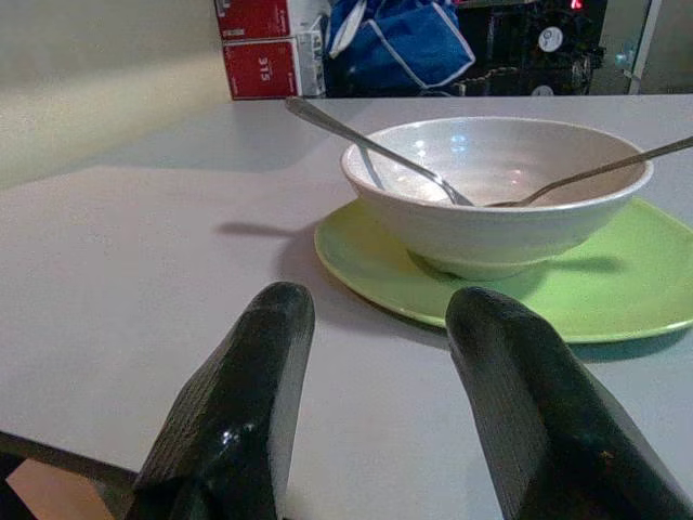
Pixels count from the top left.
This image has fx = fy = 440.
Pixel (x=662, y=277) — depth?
23.3 cm

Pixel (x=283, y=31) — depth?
84.0 cm

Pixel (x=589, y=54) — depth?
97.0 cm

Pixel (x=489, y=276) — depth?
23.7 cm

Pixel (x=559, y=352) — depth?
6.9 cm

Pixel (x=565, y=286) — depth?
23.9 cm

